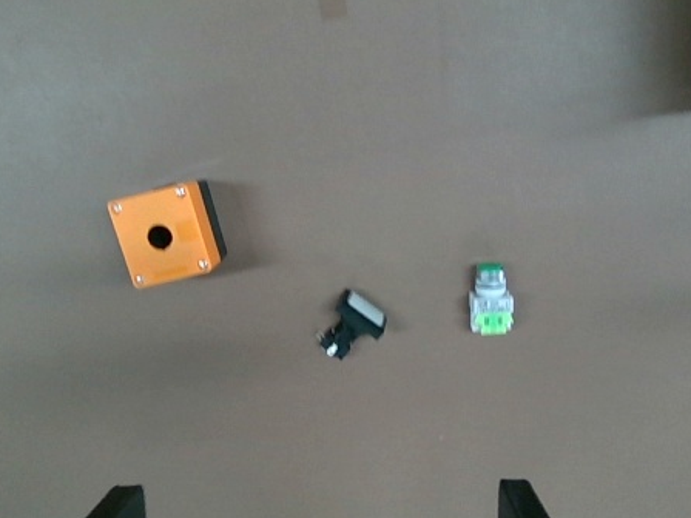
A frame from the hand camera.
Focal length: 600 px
How much is the distance from the point at (x=449, y=301) to the point at (x=360, y=31), in centimeters? 26.2 cm
Tell me the distance from the viewpoint to the point at (x=653, y=420). Answer in centimeters. 59.9 cm
Tell me the distance between the camera and the point at (x=377, y=329). Answer in centimeters. 55.8 cm
For the log: distance between the point at (x=64, y=252) and the point at (x=406, y=210), in centimeters? 33.1 cm
Find the distance between the point at (x=406, y=210) and the camera. Answer in centimeters. 56.1 cm
Under 24 cm from the camera, the point at (x=482, y=433)? Answer yes or no. no
Estimate the distance from the camera to the point at (x=64, y=252). Answer in centimeters. 58.1 cm
How far back from the lens is the point at (x=360, y=31), in centimeters? 52.9 cm
